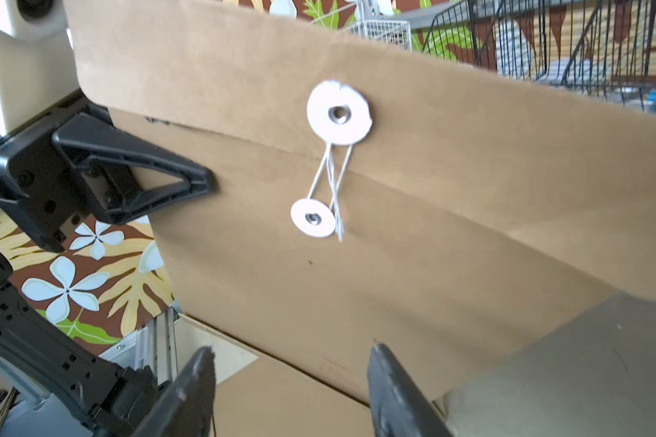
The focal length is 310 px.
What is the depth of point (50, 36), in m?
0.141
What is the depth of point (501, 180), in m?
0.106
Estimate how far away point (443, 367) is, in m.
0.197
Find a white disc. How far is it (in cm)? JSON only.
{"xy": [313, 220], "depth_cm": 16.0}
